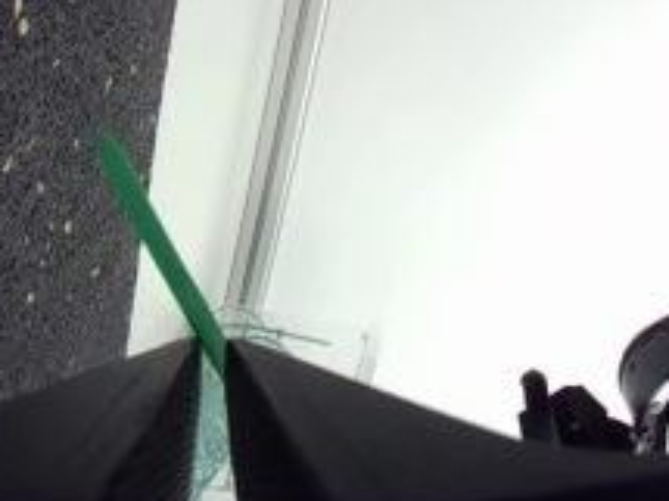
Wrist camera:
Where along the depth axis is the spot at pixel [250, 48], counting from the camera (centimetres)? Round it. 59
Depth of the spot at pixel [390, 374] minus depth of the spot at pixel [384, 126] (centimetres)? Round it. 14
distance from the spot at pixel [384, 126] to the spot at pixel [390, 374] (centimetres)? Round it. 32
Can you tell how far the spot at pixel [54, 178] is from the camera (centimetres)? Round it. 26
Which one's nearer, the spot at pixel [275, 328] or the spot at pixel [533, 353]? spot at pixel [275, 328]
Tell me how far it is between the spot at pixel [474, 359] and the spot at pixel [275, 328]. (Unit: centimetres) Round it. 31
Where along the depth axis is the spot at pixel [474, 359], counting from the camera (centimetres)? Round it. 86
